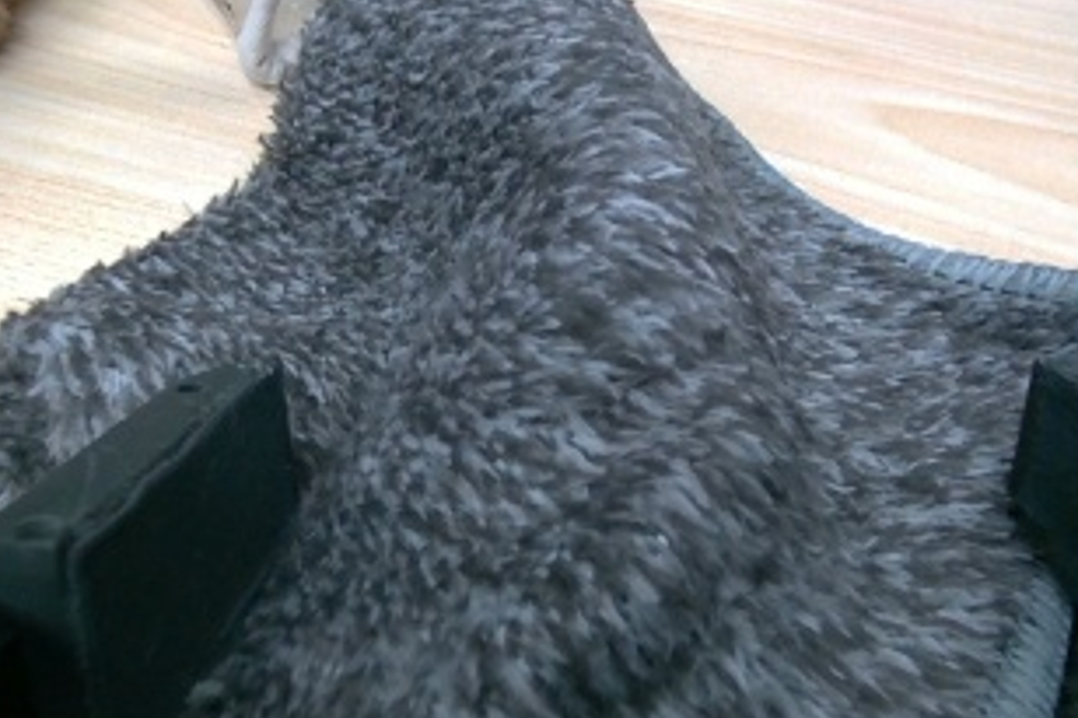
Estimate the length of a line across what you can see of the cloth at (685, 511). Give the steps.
Actual size ≈ 11.4 cm
Edges: (161, 238), (1055, 704)
Size in the image = √((1055 - 161)² + (704 - 238)²) = 1008 px
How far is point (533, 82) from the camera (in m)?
0.099
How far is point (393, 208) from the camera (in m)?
0.098
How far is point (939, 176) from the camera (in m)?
0.147
